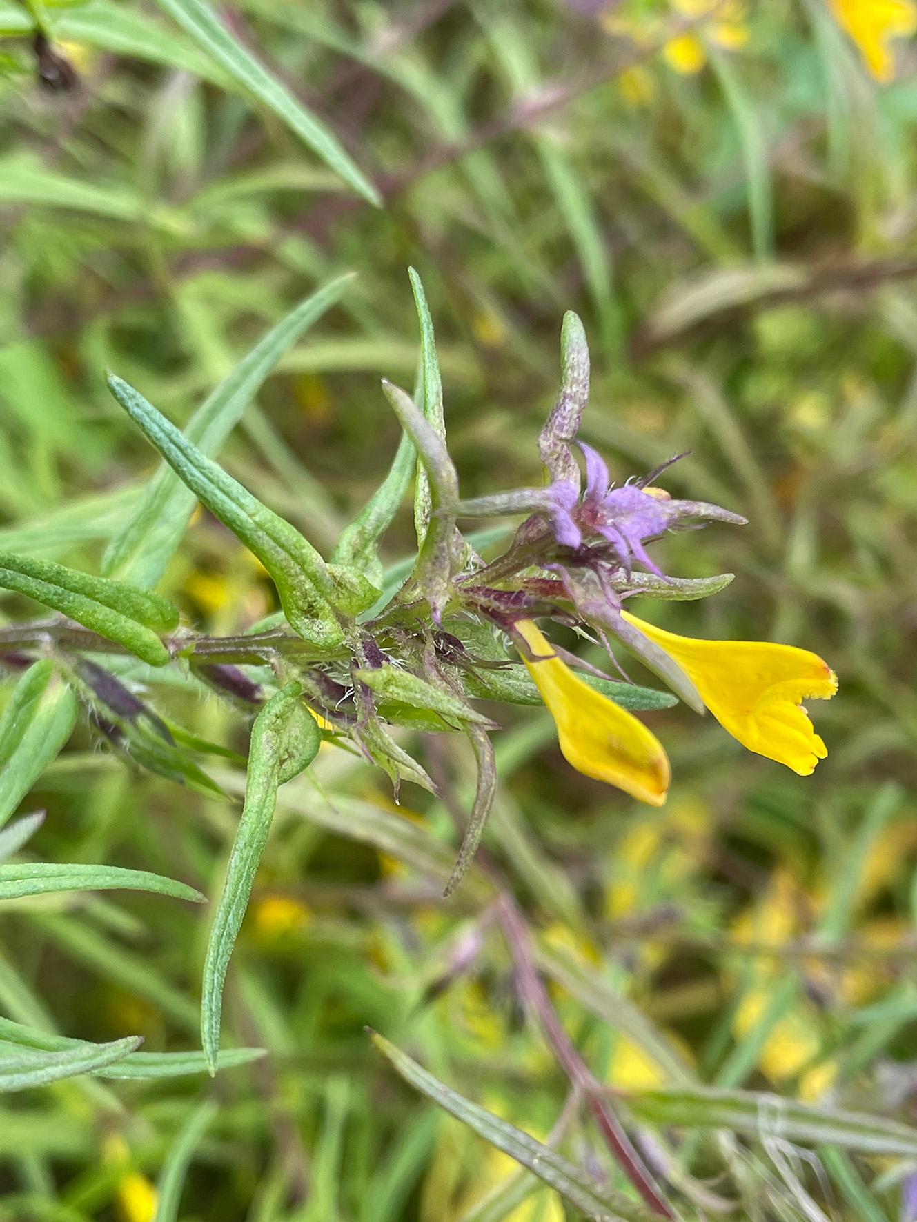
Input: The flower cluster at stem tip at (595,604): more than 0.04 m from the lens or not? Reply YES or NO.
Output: YES.
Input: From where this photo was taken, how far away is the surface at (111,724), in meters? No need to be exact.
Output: 0.11 m.
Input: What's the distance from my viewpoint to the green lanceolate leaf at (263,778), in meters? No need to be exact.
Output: 0.09 m.
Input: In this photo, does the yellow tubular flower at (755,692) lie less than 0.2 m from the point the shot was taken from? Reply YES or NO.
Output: YES.
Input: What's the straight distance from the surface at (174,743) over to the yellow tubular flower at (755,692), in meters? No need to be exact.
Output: 0.04 m.
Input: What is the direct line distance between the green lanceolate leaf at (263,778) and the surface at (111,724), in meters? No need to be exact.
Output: 0.02 m.
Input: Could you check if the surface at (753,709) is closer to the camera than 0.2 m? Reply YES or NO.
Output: YES.
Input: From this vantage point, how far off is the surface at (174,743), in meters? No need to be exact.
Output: 0.11 m.
